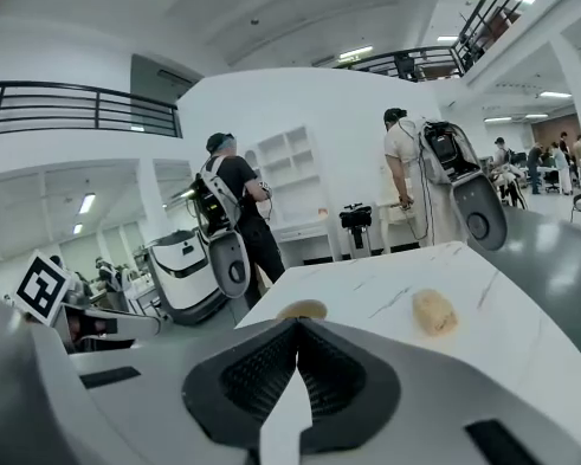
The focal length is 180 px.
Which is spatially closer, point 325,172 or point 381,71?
point 325,172

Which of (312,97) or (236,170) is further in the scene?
(312,97)

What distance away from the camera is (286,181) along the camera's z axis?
7.546 feet

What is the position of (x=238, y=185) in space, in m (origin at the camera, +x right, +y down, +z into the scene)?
(-0.387, -0.348, 1.274)

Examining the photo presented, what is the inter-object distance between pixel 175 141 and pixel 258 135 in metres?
1.66

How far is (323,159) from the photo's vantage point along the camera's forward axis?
215.1cm

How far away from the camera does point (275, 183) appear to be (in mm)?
2381

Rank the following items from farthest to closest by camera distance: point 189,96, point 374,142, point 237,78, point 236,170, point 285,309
point 189,96
point 237,78
point 374,142
point 236,170
point 285,309

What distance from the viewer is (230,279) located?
129.4 centimetres

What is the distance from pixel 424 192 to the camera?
0.96 meters

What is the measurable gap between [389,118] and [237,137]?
212.9 centimetres

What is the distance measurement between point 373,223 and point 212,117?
296.5 centimetres

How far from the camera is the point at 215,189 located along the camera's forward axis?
1200 millimetres

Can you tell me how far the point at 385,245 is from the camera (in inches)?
70.65

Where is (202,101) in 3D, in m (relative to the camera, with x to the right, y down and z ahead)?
(-1.557, -2.281, 2.537)

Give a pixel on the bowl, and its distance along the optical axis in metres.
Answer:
(303, 310), 0.401 metres

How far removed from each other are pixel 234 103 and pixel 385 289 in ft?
10.12

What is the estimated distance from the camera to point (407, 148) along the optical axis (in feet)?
3.26
